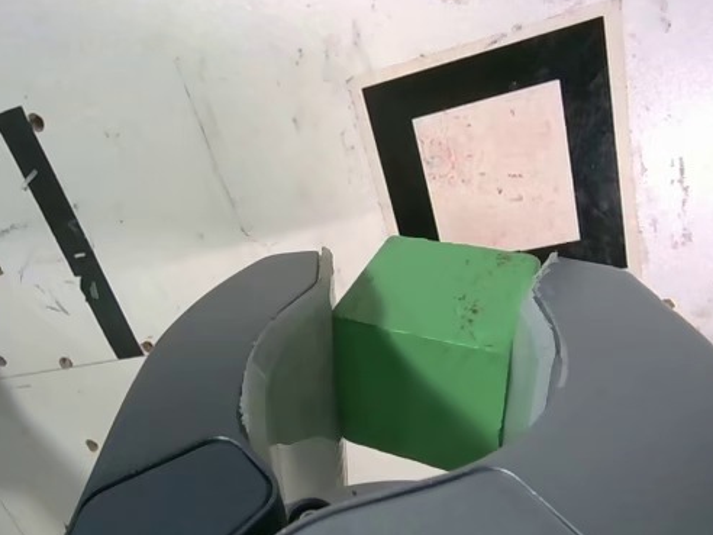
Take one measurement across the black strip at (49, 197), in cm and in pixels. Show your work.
Real size ≈ 15.0 cm
Edge pixels: (6, 110), (130, 358)
Size in the image = √((130 - 6)² + (358 - 110)²) = 277 px
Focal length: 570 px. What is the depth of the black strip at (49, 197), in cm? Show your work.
Depth = focal length × real size / size in the image = 570 × 15.0 / 277 = 30.9 cm
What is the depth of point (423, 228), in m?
0.268
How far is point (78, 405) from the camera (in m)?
0.374
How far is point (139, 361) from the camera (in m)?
0.345
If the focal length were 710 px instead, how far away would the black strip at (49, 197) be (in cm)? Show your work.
Depth = focal length × real size / size in the image = 710 × 15.0 / 277 = 38.4 cm
